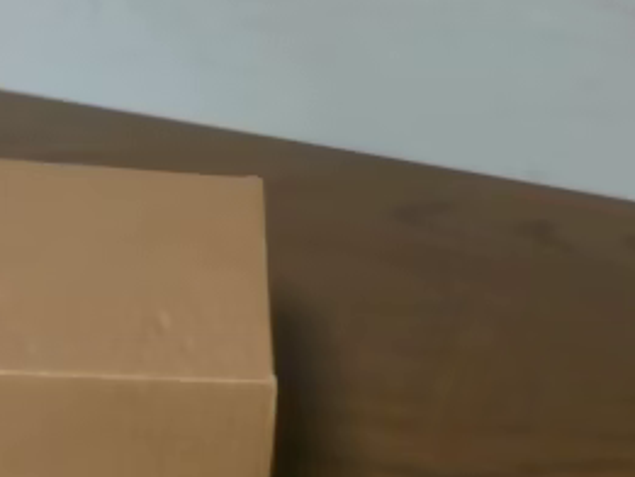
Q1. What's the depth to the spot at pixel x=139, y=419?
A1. Estimated at 0.217 meters.

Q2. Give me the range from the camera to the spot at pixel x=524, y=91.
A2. Its depth is about 0.582 meters.

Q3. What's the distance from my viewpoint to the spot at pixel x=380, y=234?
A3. Roughly 0.511 meters from the viewpoint.

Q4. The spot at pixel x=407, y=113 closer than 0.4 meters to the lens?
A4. Nope

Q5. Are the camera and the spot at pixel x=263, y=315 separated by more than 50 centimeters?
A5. Nope

